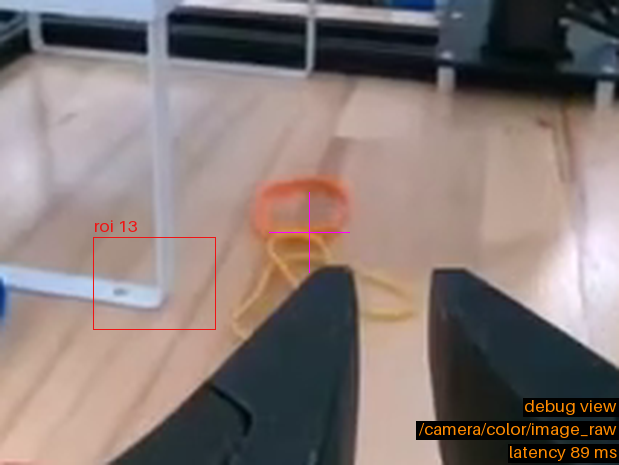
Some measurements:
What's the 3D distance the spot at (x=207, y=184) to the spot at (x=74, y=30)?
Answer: 26.5 centimetres
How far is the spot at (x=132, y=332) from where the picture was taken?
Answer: 38.3 centimetres
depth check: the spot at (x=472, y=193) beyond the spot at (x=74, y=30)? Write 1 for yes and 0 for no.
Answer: 0
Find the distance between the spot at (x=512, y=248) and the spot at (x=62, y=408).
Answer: 22.2 centimetres
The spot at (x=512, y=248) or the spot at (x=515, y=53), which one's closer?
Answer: The spot at (x=512, y=248)
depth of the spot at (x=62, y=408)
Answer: 34.0 centimetres
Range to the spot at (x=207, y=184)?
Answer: 50.3 centimetres
